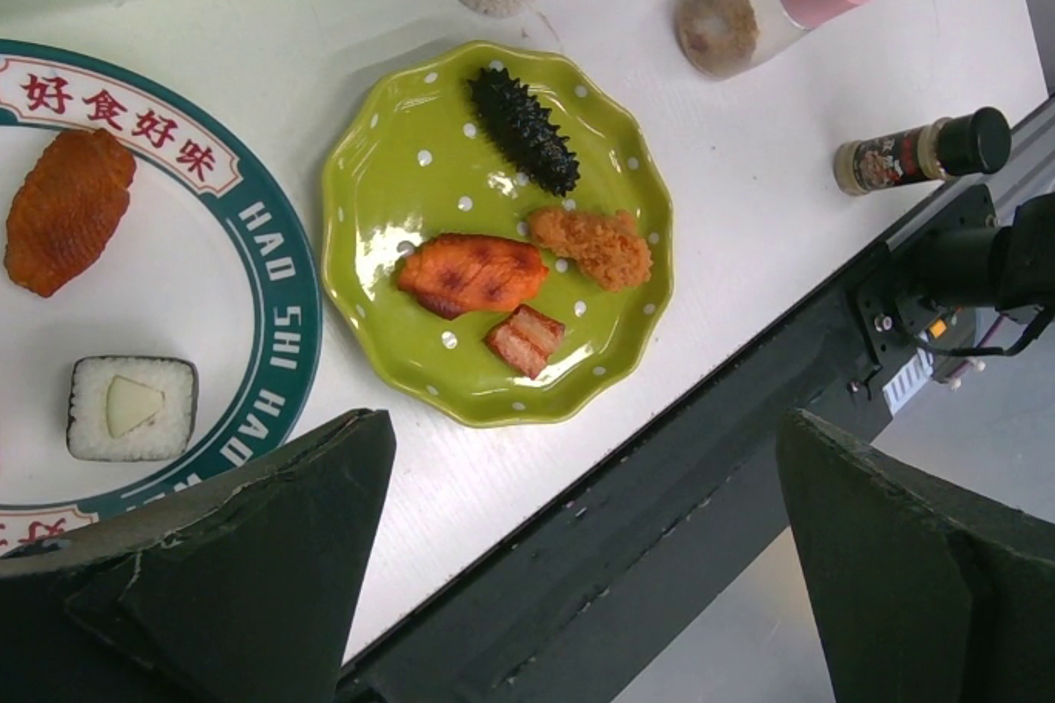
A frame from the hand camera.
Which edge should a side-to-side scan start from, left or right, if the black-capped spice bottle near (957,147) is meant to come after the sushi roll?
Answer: left
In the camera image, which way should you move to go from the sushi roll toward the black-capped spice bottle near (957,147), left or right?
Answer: right
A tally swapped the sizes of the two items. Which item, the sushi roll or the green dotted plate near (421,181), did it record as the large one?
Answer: the sushi roll
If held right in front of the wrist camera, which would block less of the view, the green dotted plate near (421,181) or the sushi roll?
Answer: the sushi roll
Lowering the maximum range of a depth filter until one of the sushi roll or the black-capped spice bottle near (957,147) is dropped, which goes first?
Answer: the black-capped spice bottle
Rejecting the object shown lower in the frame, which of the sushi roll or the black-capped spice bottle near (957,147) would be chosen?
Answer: the black-capped spice bottle
